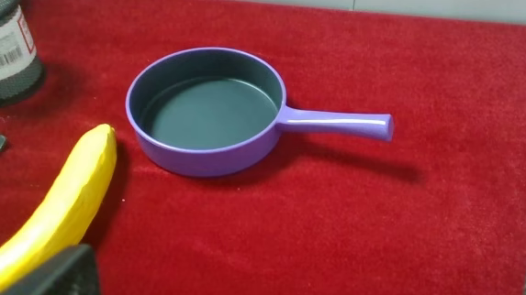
Operator: A stop to keep the banana from being shoved away by the gripper should go on which side of the banana, right or left, in the camera's view?
Robot: Left.
Operator: Suppose another picture is butted against this photo's right edge. Is the banana nearer that shared border than the opposite edge?
Robot: No.
